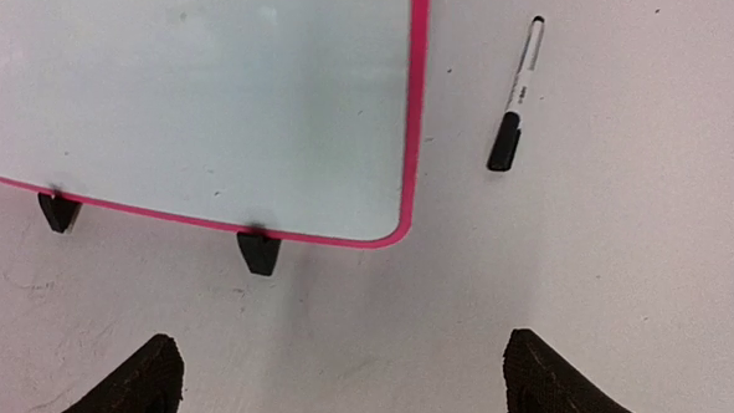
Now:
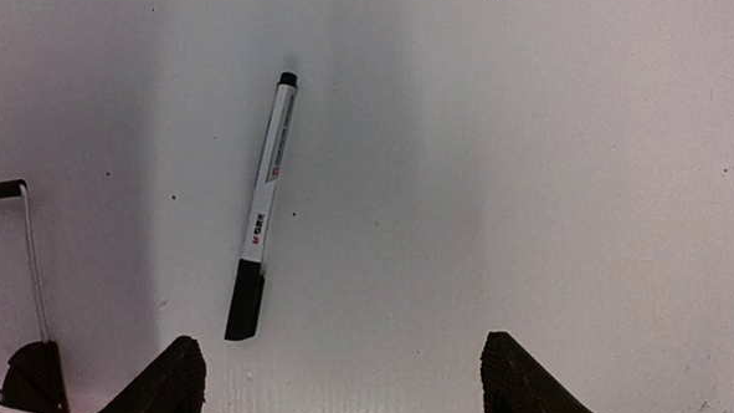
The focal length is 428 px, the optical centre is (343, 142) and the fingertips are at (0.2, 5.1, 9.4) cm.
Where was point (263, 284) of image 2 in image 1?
[519, 135]
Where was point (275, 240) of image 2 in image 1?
[528, 109]
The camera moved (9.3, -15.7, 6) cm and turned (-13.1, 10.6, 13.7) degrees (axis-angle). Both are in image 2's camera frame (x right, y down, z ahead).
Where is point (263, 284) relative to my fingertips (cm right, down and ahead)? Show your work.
Same point in image 1: (519, 135)
Lens distortion: small
With the camera's turn undone = (519, 135) rotated by (13.1, -10.6, -13.7) degrees = (419, 7)
Disparity in y = 7 - 284 = -277 px
Pixels from centre = 7 - 142 = -135 px
Depth = (focal length × move down - pixels from centre × move ahead) / disparity = (428 × (-15.7) - (-135) × 6) / (-277) = (-6719.6 - (-810)) / (-277) = -5909.6 / (-277) = 21.3 cm
Right of the camera ≈ -4.2 cm
Down from the camera ≈ 7.4 cm
From the fingertips = (right, down, depth) - fingertips = (-4.2, 7.4, 21.3) - (0.2, 5.1, 9.4) = (-4.4, 2.3, 11.9) cm
Between the fingers? no
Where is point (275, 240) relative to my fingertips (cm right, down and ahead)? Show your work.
Same point in image 1: (528, 109)
Lens distortion: small
With the camera's turn undone = (528, 109) rotated by (13.1, -10.6, -13.7) degrees = (423, -22)
Disparity in y = -22 - 240 = -262 px
Pixels from centre = -22 - 142 = -164 px
Depth = (focal length × move down - pixels from centre × move ahead) / disparity = (428 × (-15.7) - (-164) × 6) / (-262) = (-6719.6 - (-984)) / (-262) = -5735.6 / (-262) = 21.9 cm
Right of the camera = (x - centre x) × depth / focal length = (275 - 343) × 21.9 / 428 = -3.5 cm
Down from the camera = (y - centre y) × depth / focal length = (240 - 142) × 21.9 / 428 = 5.0 cm
From the fingertips = (right, down, depth) - fingertips = (-3.5, 5.0, 21.9) - (0.2, 5.1, 9.4) = (-3.7, -0.1, 12.5) cm
Between the fingers? no
